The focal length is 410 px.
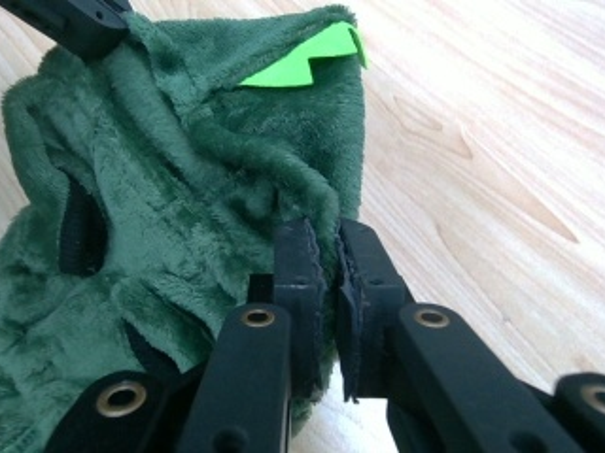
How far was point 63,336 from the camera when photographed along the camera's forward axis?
0.158 meters

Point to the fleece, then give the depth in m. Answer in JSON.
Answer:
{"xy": [172, 234], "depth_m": 0.131}

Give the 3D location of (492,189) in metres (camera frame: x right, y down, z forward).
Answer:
(0.108, -0.021, 0.238)

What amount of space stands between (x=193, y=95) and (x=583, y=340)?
0.212m

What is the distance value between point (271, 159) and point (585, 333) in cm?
19.4

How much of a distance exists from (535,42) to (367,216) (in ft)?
0.600

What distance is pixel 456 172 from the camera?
242 millimetres

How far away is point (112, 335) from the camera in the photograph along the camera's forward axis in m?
0.147

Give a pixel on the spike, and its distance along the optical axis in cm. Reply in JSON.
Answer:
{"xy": [303, 63], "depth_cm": 11.4}

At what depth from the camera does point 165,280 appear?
0.131 metres

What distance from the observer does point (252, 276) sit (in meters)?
0.087

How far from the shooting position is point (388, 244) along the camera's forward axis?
0.222 m

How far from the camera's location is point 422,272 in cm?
21.6

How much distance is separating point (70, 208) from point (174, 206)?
5.5 centimetres

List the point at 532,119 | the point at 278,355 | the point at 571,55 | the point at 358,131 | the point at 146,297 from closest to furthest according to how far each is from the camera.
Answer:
1. the point at 278,355
2. the point at 358,131
3. the point at 146,297
4. the point at 532,119
5. the point at 571,55

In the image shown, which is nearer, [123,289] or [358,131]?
[358,131]

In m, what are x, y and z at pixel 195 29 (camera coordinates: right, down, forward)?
(-0.037, -0.068, 0.140)

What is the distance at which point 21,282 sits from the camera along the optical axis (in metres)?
0.168
